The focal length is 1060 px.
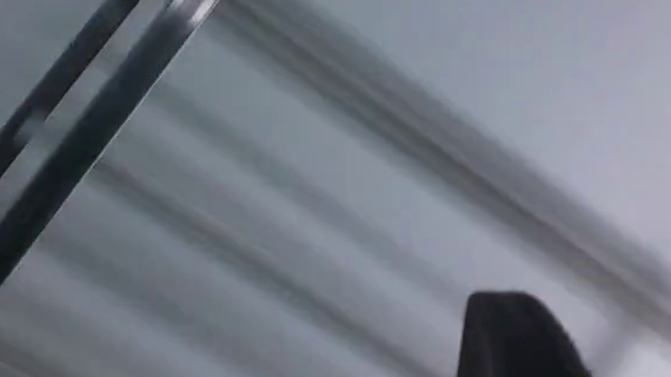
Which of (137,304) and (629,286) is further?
(629,286)

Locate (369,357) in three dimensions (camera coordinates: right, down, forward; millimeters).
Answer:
(23, 121, 782)

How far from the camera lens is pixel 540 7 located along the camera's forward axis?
779 millimetres

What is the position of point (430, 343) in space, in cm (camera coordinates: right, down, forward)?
(6.8, 11.3, 80.2)

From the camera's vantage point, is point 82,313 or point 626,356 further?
point 626,356

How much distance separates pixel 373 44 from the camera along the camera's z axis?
0.738 meters

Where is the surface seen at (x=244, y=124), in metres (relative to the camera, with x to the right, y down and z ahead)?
(-0.061, -0.043, 0.713)

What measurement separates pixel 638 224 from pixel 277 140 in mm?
299

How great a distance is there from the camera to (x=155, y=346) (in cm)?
71.8

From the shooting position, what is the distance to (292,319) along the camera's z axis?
75.4cm

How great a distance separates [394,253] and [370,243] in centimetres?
2.2

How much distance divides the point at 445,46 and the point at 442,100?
0.126ft

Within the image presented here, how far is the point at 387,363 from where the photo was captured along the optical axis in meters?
0.788

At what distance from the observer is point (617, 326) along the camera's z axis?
860 mm

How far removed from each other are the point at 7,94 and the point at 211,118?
134 millimetres

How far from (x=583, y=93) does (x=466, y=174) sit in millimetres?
109

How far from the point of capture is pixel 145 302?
2.325 feet

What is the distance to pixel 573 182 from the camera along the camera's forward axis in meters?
0.816

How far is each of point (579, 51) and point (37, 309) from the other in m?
0.428

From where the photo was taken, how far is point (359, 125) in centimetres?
74.3
